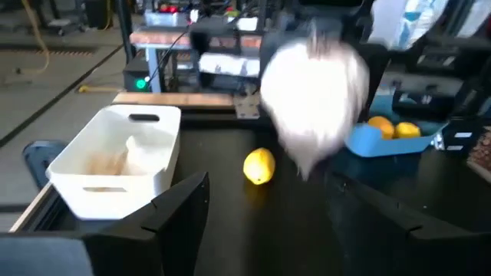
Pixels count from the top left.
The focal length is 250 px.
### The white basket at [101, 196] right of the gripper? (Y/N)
N

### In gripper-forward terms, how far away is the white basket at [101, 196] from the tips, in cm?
17.6 cm forward.

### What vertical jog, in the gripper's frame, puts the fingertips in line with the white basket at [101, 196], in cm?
12.2 cm down.

